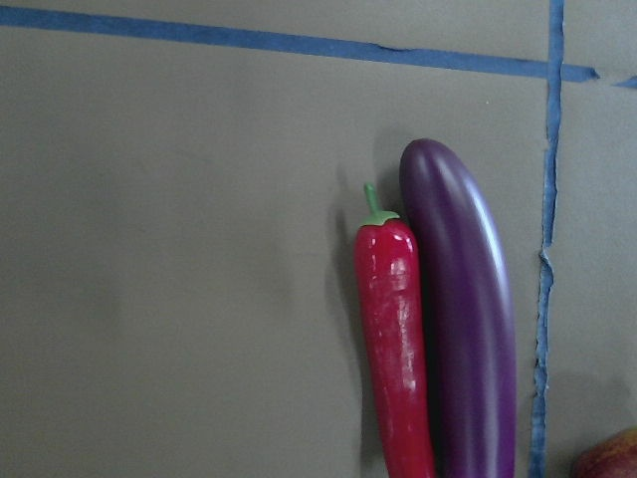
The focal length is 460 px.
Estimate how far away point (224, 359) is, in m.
0.248
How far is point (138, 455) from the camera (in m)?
0.242
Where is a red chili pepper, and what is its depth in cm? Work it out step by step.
Position in the image: (385, 253)
Opposite edges: (365, 334), (422, 329)
Size in the image = √((422 − 365)² + (334 − 329)²) = 57 px
Physical size ≈ 3.0 cm
Distance = focal length × physical size ÷ size in the image = 460 × 3.0 ÷ 57 = 24.2 cm
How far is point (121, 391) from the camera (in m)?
0.241
